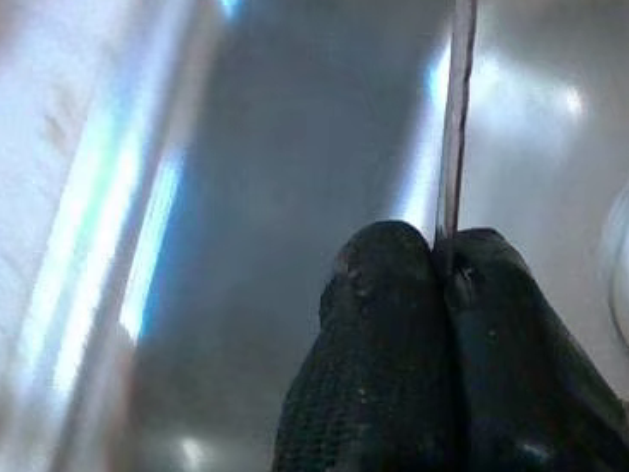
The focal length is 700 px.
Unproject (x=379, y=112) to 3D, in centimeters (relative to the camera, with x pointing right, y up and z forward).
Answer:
(3.6, 6.8, 38.1)

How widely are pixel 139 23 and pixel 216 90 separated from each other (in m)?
0.080

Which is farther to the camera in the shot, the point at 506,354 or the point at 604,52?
the point at 604,52

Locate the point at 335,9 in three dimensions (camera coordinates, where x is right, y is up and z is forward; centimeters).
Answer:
(1.1, 11.8, 35.8)

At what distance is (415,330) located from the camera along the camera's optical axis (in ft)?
0.225

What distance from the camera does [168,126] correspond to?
339 mm

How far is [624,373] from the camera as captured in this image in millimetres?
290

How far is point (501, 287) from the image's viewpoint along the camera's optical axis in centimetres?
7.3

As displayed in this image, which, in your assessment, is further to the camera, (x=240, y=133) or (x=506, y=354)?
(x=240, y=133)

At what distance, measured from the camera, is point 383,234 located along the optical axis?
8.8cm

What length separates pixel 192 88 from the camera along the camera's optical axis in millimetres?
339

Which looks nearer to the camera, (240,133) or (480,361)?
(480,361)

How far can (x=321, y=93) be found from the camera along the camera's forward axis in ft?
1.198

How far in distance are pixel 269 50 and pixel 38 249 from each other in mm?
175

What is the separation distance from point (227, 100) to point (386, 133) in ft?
0.302

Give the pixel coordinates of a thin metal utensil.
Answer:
(465, 11)

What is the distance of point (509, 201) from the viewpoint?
35.0cm

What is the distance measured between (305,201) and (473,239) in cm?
28.5
